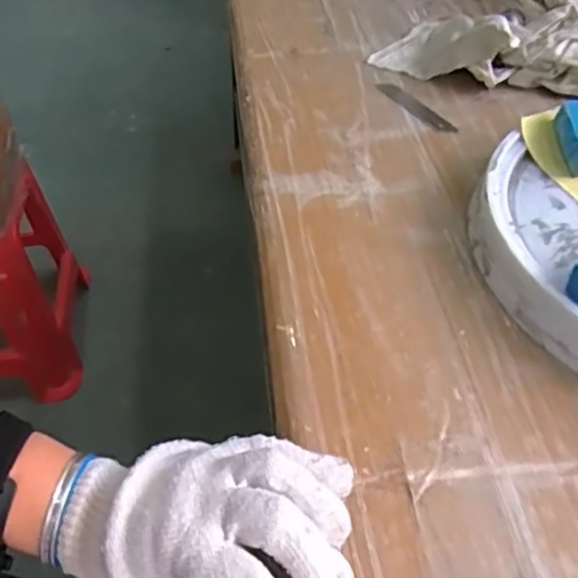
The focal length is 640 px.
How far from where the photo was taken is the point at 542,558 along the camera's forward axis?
0.354m

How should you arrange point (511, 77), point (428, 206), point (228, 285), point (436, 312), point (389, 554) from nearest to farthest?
1. point (389, 554)
2. point (436, 312)
3. point (428, 206)
4. point (511, 77)
5. point (228, 285)

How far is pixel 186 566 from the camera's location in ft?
0.952

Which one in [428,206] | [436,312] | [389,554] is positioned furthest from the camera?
[428,206]

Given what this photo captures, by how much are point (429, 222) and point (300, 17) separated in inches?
15.18

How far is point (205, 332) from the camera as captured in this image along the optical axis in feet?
5.075

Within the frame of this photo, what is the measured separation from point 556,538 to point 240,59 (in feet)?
1.768

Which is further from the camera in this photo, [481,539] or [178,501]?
[481,539]

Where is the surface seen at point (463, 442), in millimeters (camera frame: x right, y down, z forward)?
(96, 84, 392)

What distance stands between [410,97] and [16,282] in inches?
32.09

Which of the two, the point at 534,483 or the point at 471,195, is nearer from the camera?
the point at 534,483

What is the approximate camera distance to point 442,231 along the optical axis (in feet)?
1.656

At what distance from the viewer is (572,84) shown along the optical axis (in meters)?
0.625

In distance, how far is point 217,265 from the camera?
1.695m

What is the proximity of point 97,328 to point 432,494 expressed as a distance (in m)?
1.285

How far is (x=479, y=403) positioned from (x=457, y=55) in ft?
1.234

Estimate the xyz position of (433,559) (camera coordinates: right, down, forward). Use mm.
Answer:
(69, 132, 350)

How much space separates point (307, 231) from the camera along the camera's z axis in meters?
0.501

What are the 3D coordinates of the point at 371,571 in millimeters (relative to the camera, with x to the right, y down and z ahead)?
(38, 137, 343)

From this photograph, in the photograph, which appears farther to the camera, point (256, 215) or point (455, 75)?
point (455, 75)

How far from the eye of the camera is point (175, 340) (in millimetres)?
1536

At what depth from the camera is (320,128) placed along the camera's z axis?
599 mm

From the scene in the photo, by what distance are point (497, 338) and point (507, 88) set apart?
31.7cm
